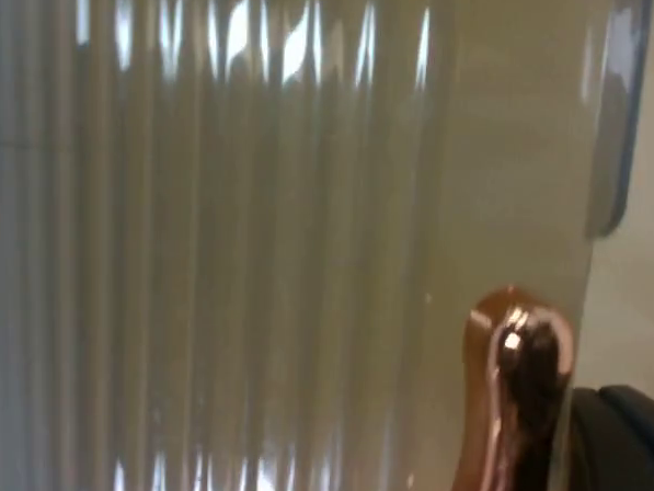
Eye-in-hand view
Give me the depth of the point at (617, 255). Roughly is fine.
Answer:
The depth is 29 centimeters.
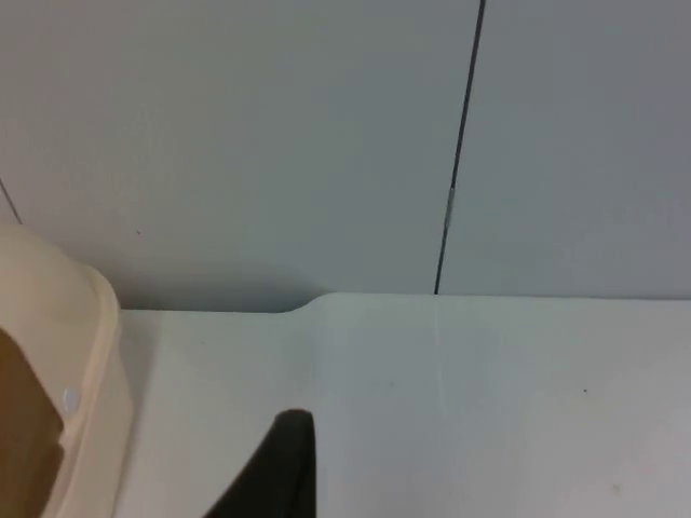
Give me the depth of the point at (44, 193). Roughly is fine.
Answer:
The depth is 58 centimeters.
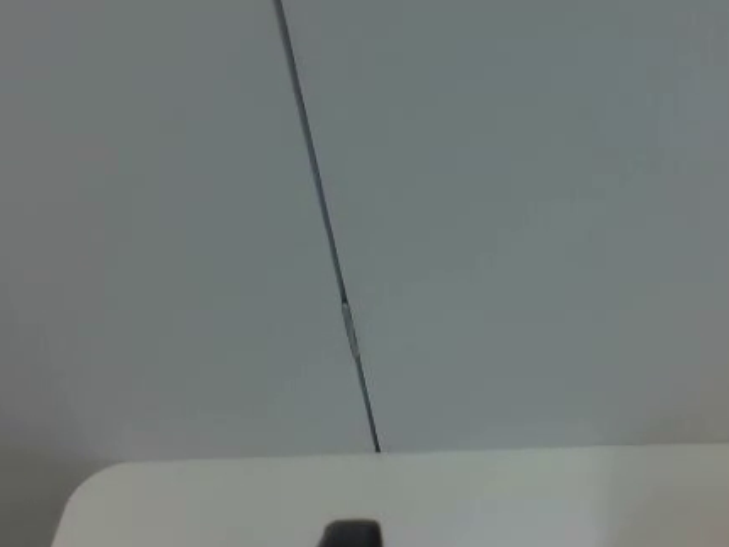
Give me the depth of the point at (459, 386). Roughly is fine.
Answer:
The depth is 66 centimeters.
